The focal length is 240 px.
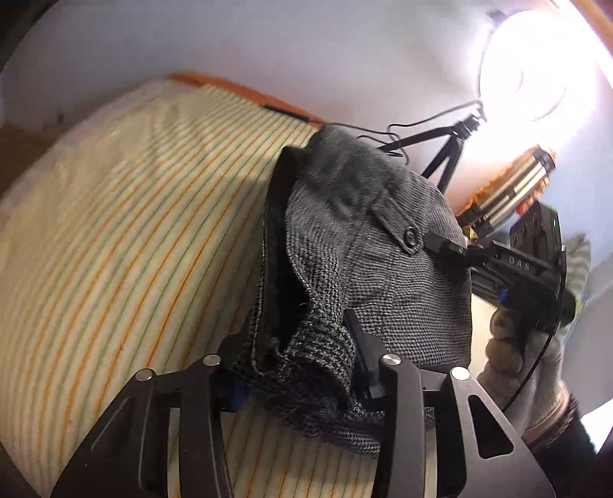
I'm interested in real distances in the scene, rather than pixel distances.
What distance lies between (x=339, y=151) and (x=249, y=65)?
329mm

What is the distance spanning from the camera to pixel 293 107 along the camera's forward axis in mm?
367

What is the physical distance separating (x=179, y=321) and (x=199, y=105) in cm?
25.0

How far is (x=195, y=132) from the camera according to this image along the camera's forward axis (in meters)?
0.19

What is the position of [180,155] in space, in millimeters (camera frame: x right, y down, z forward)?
(-103, -84, 167)

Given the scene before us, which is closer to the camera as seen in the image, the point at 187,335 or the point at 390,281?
the point at 187,335

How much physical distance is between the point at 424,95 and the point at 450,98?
5.3 centimetres

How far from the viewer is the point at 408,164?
43.8cm

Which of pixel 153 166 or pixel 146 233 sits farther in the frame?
pixel 153 166

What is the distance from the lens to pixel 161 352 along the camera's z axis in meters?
0.10

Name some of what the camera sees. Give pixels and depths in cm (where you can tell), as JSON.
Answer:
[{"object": "striped bedsheet", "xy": [115, 230], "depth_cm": 11.2}, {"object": "tripod", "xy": [448, 153]}, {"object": "lit ring light", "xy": [536, 69]}]

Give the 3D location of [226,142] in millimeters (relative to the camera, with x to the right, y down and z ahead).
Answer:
(-74, -110, 204)

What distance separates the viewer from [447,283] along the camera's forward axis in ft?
0.53

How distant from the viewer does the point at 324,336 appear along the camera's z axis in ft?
0.28

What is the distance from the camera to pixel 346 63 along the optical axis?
294mm

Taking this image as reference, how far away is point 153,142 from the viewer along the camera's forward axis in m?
0.16

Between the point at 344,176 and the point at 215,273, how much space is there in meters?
0.11

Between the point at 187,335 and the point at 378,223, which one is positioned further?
the point at 378,223
